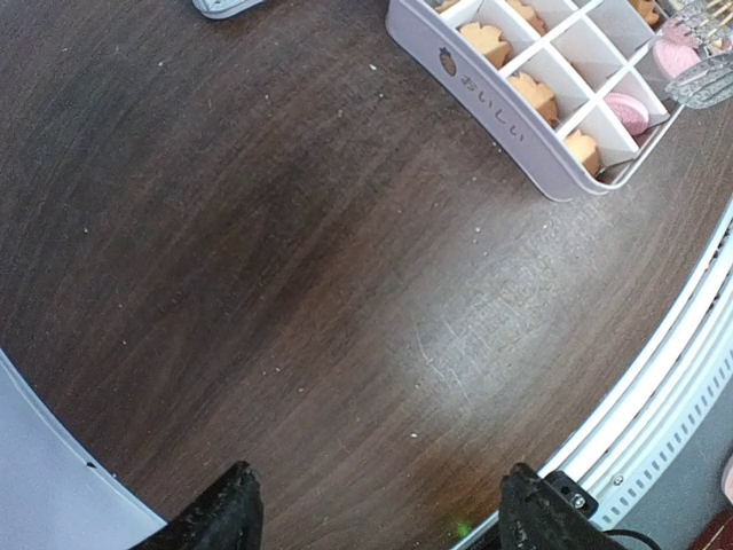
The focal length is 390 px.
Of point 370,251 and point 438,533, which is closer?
point 370,251

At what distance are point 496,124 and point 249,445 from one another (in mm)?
266

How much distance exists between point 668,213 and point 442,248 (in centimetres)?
19.6

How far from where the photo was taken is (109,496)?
240 millimetres

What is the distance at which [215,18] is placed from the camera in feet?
0.70

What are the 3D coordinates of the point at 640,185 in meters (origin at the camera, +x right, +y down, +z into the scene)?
(0.203, -0.078, 0.242)

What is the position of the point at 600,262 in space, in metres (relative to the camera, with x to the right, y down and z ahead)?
(0.161, -0.017, 0.245)

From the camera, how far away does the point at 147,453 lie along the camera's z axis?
0.24 meters

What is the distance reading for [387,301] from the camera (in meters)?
0.24

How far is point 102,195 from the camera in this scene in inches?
8.69

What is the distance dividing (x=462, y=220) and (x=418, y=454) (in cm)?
16.0

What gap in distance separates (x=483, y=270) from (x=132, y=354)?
24.8cm

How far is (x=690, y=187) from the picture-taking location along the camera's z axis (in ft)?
0.80

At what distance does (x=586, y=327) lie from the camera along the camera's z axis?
0.817 ft

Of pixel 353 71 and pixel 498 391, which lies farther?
pixel 498 391

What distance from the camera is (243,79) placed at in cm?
22.0

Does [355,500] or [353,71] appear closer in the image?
[353,71]
